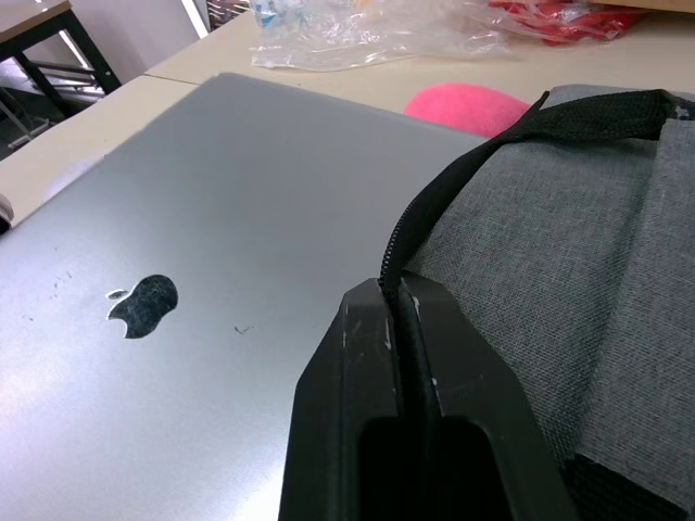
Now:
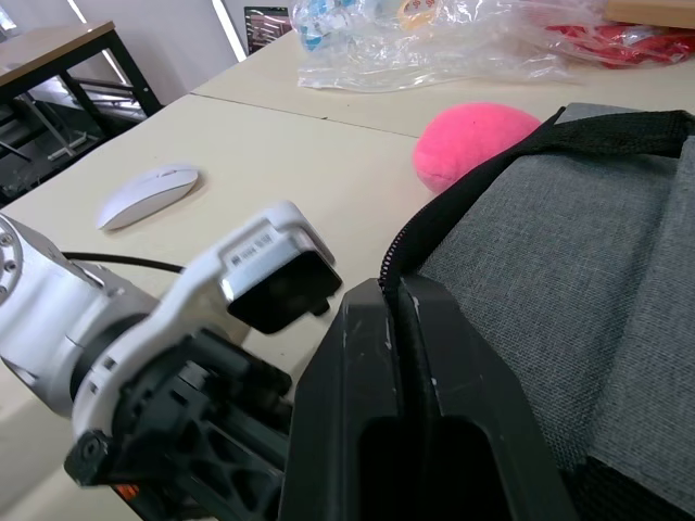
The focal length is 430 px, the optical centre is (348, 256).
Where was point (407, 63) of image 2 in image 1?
[358, 41]
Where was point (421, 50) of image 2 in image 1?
[371, 27]
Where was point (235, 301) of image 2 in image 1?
moved
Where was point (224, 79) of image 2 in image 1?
[179, 60]
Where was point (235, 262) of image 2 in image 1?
moved
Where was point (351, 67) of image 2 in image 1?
[303, 46]
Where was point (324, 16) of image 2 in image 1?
out of view
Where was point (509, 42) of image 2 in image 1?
[455, 19]
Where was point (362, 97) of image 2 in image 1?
[313, 76]
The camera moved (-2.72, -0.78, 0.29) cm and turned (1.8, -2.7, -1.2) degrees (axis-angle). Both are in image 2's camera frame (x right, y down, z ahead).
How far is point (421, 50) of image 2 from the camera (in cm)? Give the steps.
Match in image 1: (371, 27)
Lens distortion: small
Without the rotation = (371, 27) rotated by (-1.8, 2.7, 1.2) degrees = (395, 44)
Parallax in x = 395 - 421 = -26 px
Pixels from centre = 395 - 348 = 47 px
Depth = (focal length * move right - pixels from centre * move ahead) / parallax = (430 * (-2.72) - 47 * 0.29) / (-26) = (-1169.6 - 13.63) / (-26) = -1183.23 / (-26) = 45.5 cm
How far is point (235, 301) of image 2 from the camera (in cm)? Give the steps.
Match in image 1: it moved, so can't triangulate
Depth: about 14.9 cm
